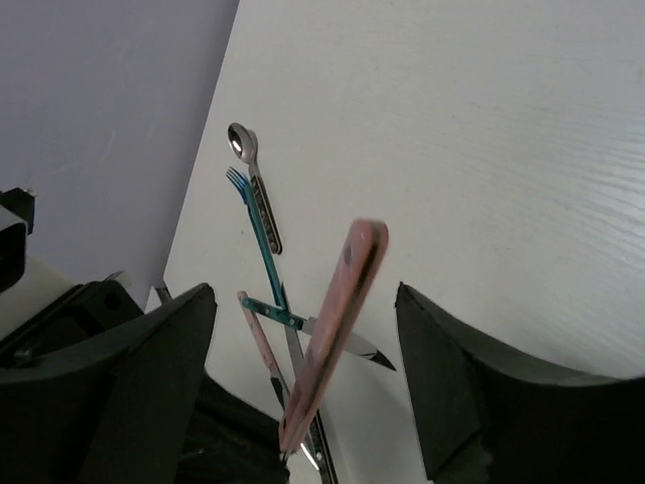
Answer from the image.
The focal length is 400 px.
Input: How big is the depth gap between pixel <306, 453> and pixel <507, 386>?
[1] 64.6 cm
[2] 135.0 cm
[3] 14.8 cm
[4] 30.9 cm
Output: [4] 30.9 cm
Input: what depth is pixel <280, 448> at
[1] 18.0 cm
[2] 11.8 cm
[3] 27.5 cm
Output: [1] 18.0 cm
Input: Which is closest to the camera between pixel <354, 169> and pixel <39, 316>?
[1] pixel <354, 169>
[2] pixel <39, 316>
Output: [2] pixel <39, 316>
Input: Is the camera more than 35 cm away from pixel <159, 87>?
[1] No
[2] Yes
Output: [2] Yes
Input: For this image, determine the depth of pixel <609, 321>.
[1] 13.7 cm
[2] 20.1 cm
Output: [2] 20.1 cm
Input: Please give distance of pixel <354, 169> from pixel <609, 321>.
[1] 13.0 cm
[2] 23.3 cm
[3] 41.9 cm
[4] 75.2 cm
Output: [2] 23.3 cm
